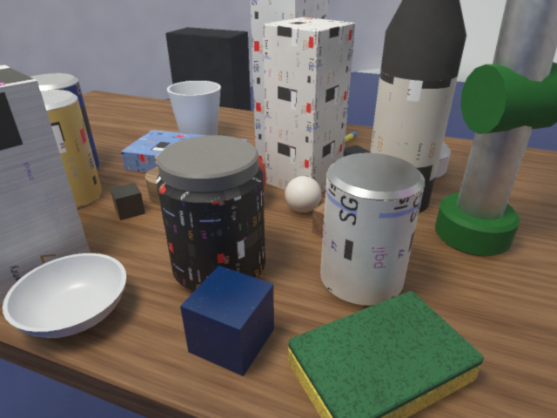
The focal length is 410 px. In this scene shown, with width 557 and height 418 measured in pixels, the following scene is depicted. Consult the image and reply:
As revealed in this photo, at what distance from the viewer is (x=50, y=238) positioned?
0.36 meters

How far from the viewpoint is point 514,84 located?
0.32 metres

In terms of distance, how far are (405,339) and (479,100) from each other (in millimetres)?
211

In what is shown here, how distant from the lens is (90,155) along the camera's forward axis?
468 millimetres

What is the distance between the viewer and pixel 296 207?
1.480 feet

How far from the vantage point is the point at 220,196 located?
0.996ft

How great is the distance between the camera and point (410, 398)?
24.7 centimetres

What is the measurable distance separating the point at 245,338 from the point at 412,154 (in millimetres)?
262

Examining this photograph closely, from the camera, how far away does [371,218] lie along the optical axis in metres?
0.29

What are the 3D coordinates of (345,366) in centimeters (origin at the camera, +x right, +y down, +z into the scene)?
(4.4, 10.2, 26.6)

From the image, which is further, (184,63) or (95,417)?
(184,63)

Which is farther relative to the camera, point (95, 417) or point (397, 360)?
point (95, 417)

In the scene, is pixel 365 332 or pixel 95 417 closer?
pixel 365 332

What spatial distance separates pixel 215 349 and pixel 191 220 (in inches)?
3.73

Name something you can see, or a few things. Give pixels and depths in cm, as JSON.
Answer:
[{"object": "bowl", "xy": [65, 295], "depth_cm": 35.1}, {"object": "jar", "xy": [211, 207], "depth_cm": 30.4}, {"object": "block", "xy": [229, 319], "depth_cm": 27.0}, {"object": "cup", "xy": [196, 107], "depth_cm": 58.9}]

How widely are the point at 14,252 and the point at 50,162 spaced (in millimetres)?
79

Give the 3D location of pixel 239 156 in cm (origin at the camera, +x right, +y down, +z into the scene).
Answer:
(-3.0, -4.1, 32.2)

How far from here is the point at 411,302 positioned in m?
0.31
